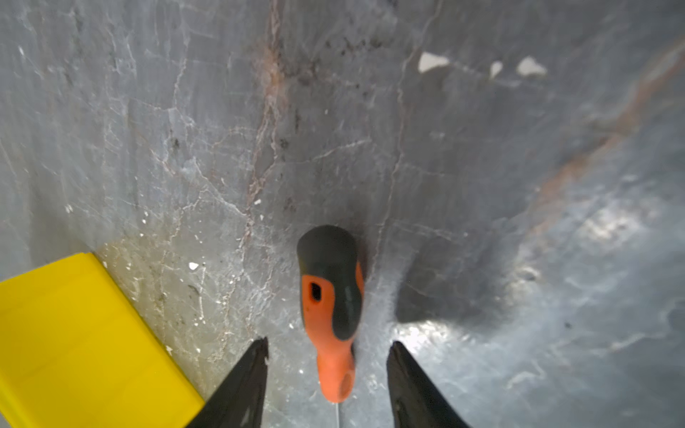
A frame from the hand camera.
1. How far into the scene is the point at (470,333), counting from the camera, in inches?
3.6 inches from the camera.
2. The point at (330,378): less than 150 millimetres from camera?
Yes
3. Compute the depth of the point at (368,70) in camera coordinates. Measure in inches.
It's 3.0 inches away.
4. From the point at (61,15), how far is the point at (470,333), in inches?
My estimate is 9.8 inches.
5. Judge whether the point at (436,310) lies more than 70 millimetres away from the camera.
Yes
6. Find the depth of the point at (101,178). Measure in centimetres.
Around 16.3 centimetres.
